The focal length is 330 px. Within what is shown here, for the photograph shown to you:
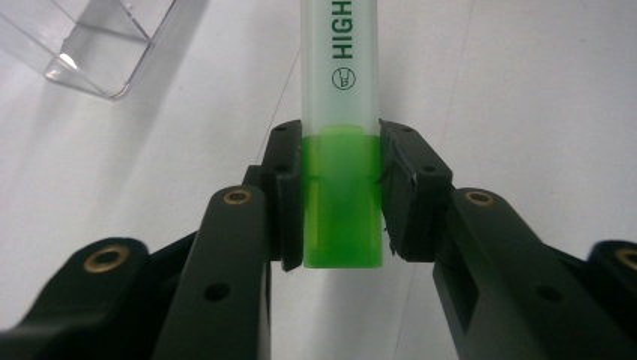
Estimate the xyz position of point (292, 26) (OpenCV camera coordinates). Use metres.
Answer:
(-0.016, -0.095, 0.201)

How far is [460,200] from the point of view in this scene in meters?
0.078

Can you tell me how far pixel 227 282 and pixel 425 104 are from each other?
0.156 m

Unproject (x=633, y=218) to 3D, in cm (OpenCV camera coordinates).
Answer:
(15.0, 1.8, 15.4)

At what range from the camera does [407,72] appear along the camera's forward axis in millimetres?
186

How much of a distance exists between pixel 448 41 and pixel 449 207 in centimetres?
14.9

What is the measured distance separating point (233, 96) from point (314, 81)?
111 millimetres

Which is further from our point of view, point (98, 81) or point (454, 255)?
point (98, 81)

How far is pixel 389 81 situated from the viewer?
7.28 inches

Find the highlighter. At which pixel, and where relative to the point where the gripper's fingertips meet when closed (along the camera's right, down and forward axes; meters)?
(341,150), offset (0.002, -0.004, -0.017)

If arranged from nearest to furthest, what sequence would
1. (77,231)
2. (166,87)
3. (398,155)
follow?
1. (398,155)
2. (77,231)
3. (166,87)

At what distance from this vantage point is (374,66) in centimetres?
9.7

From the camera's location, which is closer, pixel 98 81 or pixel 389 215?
pixel 389 215

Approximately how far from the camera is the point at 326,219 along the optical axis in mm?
90

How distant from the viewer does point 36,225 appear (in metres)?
0.176

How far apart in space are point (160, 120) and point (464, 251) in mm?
179

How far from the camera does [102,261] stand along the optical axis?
0.061 metres

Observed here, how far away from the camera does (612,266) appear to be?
6.2 centimetres
